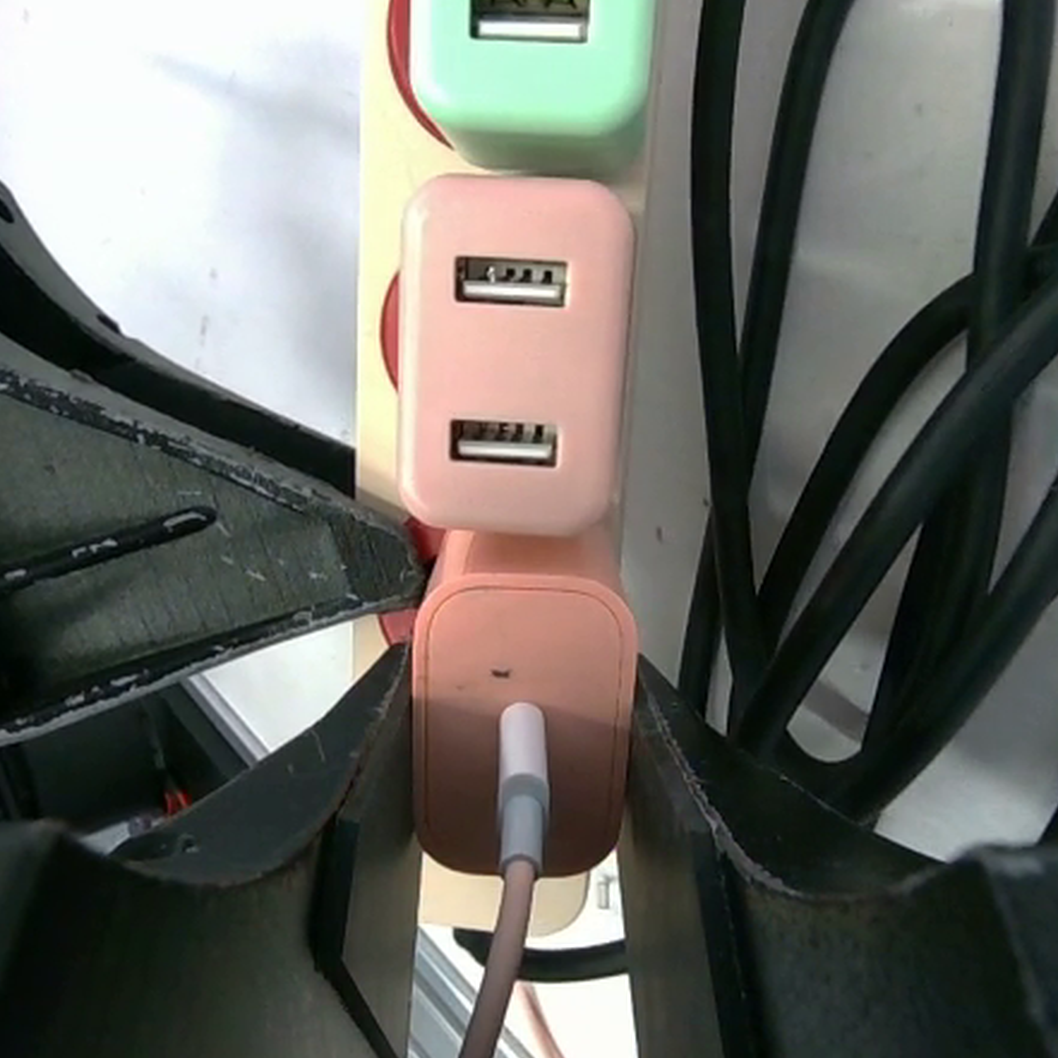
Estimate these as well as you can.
What's the camera depth reading for the pink adapter at column 517, row 262 in centimetres? Reply in plain English.
Answer: As far as I can tell, the pink adapter at column 517, row 262 is 11 cm from the camera.
Next: overall length of the pink adapter at column 517, row 262. (Unit: centimetres) Reply in plain English.
Answer: At full length, the pink adapter at column 517, row 262 measures close to 4 cm.
Across, is the pink adapter at column 517, row 262 bigger than 3.7 cm? Return a boolean.
Answer: false
